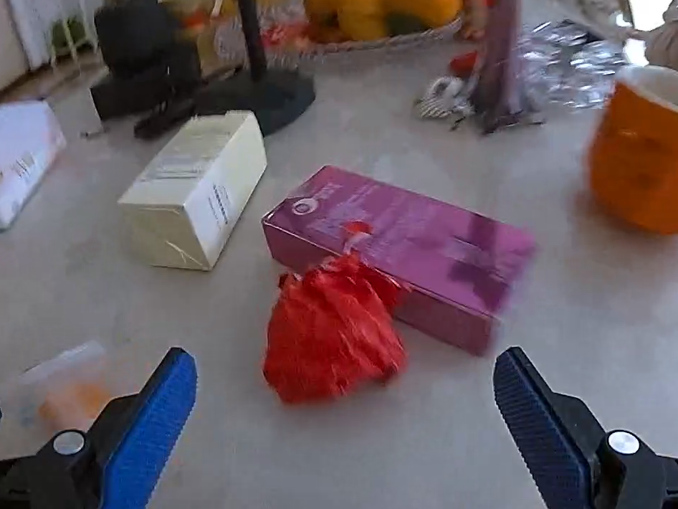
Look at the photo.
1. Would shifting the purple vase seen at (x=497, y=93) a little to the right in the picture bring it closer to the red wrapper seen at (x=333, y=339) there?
no
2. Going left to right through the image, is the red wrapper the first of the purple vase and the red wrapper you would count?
yes
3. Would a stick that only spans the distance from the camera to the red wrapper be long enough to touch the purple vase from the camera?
no
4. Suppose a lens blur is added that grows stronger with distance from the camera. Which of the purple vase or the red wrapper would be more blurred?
the purple vase
